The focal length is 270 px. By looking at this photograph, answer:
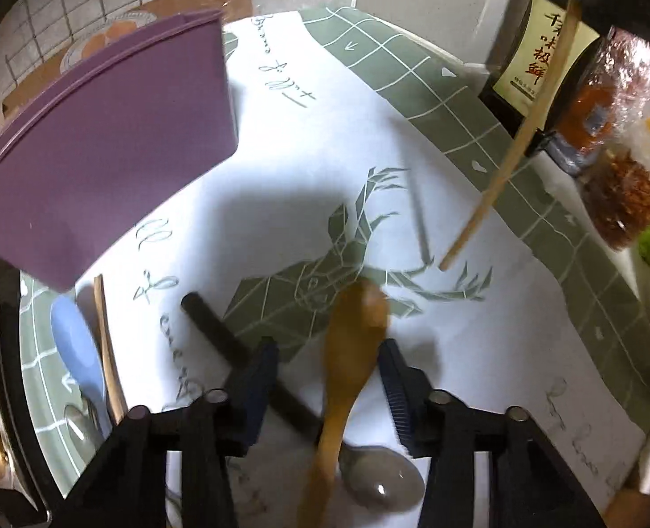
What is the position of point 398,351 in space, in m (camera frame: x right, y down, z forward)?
(0.029, 0.035, 0.104)

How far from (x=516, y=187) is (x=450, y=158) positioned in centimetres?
6.9

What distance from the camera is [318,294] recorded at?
14.2cm

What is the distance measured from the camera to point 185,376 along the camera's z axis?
118mm

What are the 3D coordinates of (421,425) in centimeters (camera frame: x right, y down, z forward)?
(2.9, 4.8, 6.8)

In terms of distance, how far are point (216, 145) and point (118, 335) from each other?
0.135 metres

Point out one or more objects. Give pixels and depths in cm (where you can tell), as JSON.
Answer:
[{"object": "wooden spoon", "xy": [348, 354], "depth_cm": 11.9}, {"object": "blue spoon", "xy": [76, 349]}, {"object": "holder", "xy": [103, 149]}, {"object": "black-handled grey spoon", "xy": [382, 483], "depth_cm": 10.0}, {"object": "metal spoon", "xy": [81, 420]}]

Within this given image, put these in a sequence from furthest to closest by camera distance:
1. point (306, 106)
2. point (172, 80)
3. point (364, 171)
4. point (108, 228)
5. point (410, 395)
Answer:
point (306, 106) > point (364, 171) > point (108, 228) > point (172, 80) > point (410, 395)

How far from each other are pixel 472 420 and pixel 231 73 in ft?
1.076

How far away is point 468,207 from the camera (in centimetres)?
17.8

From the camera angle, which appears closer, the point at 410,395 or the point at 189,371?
the point at 410,395

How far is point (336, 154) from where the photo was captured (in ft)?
0.615

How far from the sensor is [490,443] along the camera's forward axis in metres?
0.059

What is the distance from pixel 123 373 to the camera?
0.113 meters

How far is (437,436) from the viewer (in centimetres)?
6.3

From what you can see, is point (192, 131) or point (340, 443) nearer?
point (340, 443)

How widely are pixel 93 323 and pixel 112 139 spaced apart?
10.9 centimetres

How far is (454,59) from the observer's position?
19.9cm
